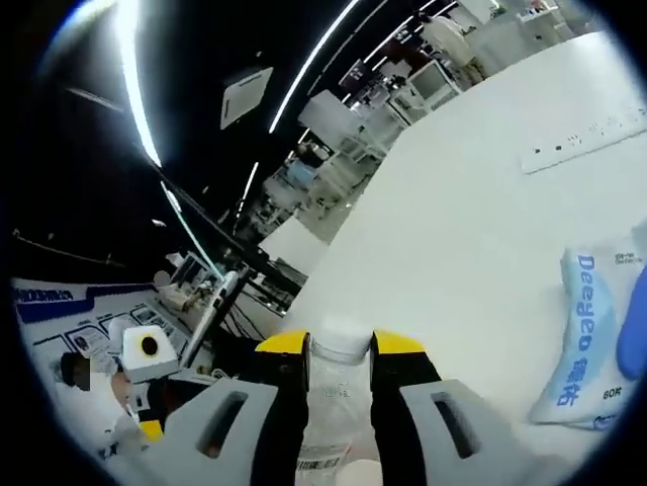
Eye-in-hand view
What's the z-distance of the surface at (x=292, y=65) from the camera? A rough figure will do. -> 123 inches.
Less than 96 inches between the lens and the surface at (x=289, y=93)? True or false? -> False.
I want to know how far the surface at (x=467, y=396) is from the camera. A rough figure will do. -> 2 inches.
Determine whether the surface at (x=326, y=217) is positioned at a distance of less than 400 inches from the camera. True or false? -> True.
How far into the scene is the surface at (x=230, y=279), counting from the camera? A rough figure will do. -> 14 inches.
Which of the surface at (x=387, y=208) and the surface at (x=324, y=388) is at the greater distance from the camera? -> The surface at (x=387, y=208).
